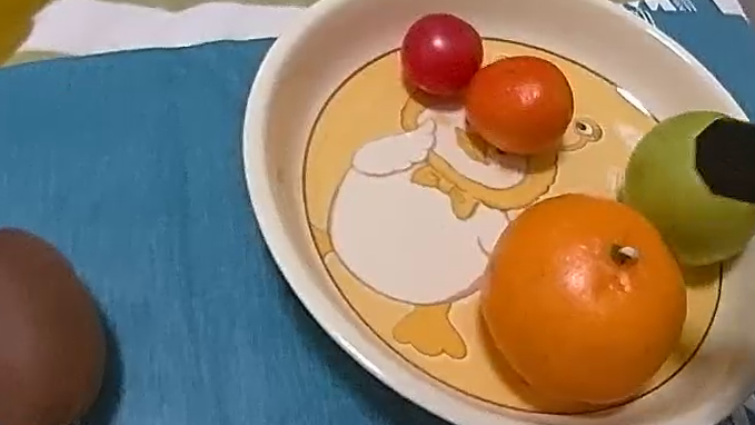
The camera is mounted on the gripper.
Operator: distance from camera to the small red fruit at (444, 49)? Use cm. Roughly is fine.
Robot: Its depth is about 24 cm.
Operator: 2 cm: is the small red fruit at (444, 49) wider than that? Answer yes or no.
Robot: Yes
